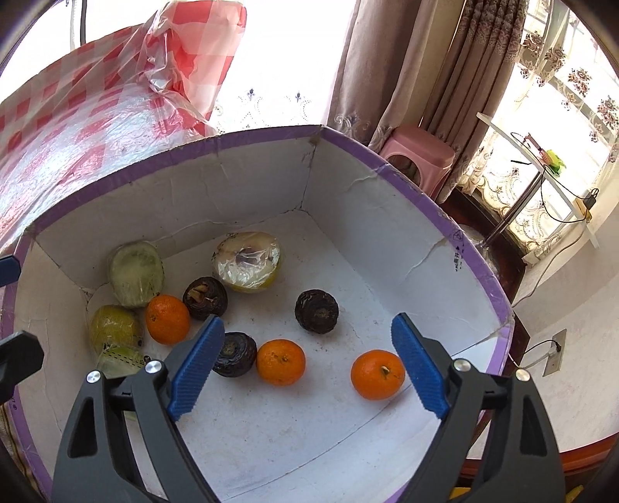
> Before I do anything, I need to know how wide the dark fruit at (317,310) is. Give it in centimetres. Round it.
Looks like 4 centimetres.
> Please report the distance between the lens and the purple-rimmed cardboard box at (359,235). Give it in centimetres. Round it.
The camera is 24 centimetres from the purple-rimmed cardboard box at (359,235).
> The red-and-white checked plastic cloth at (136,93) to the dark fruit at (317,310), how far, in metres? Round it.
It comes to 0.44 metres.
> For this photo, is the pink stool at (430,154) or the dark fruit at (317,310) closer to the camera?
The dark fruit.
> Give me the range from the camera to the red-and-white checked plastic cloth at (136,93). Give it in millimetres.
It's 252 millimetres away.
